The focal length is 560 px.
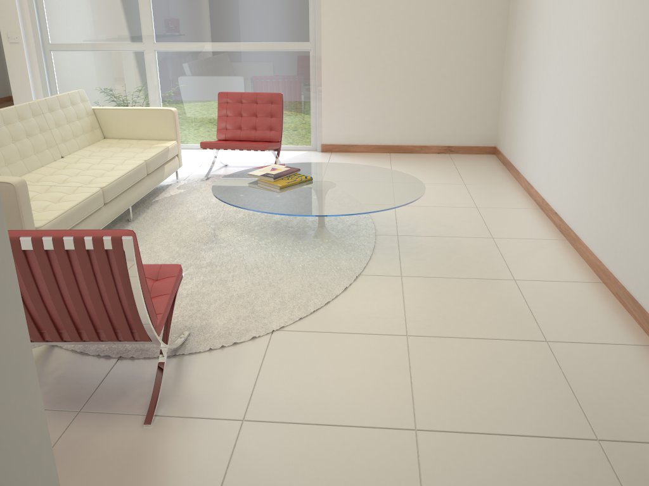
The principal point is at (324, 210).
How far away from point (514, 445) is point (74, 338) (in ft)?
5.99

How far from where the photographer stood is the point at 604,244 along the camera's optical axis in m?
3.46

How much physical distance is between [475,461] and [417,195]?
2010 millimetres

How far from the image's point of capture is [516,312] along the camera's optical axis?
3103 millimetres

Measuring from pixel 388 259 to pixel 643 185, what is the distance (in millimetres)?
1574

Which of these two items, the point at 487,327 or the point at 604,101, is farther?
the point at 604,101

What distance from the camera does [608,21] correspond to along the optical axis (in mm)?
3486

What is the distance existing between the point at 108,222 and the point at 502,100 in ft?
14.5

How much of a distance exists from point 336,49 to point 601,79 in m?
3.41

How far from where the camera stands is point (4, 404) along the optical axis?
2.51 ft

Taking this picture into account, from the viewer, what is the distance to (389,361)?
2.68m

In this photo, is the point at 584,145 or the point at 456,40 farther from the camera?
the point at 456,40

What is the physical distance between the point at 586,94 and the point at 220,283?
275 centimetres

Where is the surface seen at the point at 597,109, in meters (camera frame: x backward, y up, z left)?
(-3.62, 0.65, -1.76)

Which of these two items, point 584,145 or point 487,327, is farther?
point 584,145

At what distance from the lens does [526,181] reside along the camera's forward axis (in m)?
5.22

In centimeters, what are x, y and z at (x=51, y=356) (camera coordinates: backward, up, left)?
(-273, -72, 133)

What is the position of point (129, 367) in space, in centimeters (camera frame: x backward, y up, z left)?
(-264, -75, 92)

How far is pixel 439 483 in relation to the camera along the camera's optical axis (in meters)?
1.98

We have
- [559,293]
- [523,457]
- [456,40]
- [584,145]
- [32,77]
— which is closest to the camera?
[523,457]

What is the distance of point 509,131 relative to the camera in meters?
5.95

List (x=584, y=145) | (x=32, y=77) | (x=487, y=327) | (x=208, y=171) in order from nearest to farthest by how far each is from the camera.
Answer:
(x=487, y=327)
(x=584, y=145)
(x=208, y=171)
(x=32, y=77)

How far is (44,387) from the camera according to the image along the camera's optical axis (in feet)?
8.22
